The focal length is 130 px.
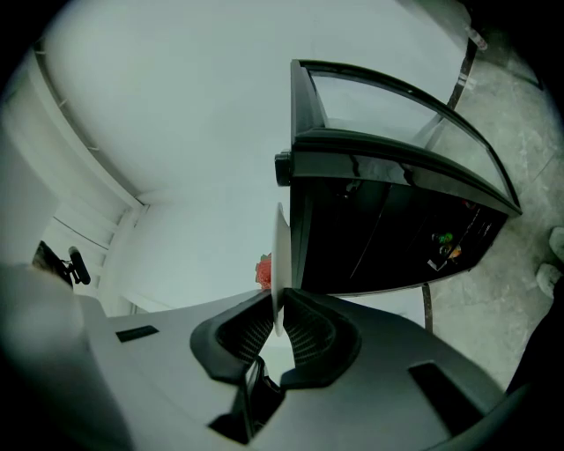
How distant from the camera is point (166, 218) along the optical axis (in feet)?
3.309

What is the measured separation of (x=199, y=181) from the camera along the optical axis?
0.919m

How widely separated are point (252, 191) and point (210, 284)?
2.431 feet

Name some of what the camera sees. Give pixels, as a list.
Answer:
- strawberry (263, 271)
- plate (280, 256)

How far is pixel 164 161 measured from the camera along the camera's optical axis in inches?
28.79

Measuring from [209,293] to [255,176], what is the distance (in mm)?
832

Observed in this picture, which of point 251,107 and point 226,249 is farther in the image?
point 226,249

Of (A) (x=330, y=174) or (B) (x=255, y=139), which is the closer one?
(A) (x=330, y=174)

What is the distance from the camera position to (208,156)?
29.12 inches

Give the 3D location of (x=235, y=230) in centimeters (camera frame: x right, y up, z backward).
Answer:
(-33.1, -3.6, -90.8)

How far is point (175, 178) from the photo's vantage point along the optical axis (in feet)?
2.866

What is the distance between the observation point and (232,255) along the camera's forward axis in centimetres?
83.1

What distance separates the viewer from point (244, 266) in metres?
0.796

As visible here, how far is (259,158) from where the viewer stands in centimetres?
76.7

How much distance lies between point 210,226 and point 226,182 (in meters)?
0.353

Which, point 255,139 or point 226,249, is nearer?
point 255,139

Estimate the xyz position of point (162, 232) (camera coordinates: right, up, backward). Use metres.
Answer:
(-1.057, -0.069, -0.940)

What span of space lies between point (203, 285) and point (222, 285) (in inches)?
5.61
